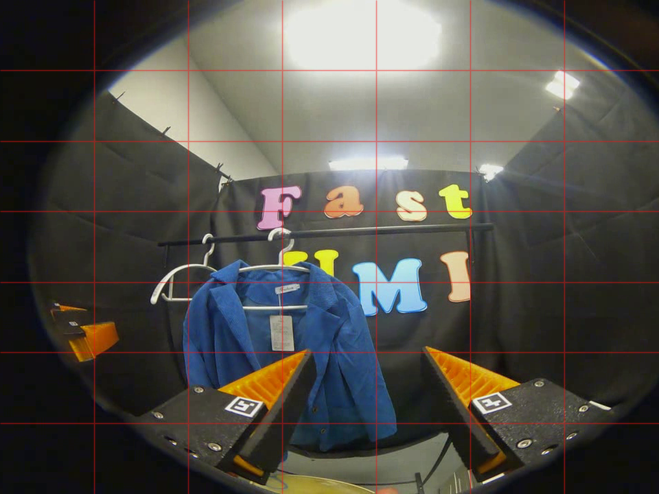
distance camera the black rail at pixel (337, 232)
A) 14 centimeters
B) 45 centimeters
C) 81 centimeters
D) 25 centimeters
B
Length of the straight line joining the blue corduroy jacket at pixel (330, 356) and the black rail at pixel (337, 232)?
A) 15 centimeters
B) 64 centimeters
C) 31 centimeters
C
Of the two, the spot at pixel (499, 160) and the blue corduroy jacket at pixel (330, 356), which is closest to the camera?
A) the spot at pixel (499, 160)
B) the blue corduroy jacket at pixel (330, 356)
B
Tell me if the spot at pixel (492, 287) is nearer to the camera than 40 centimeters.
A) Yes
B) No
B
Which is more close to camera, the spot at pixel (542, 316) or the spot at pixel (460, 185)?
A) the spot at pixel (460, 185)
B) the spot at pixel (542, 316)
B
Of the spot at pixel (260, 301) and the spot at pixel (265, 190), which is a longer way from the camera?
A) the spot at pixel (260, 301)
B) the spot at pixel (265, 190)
B
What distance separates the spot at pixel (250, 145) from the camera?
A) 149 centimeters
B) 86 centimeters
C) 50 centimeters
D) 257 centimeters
D
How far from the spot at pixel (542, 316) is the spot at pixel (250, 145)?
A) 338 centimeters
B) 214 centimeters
A
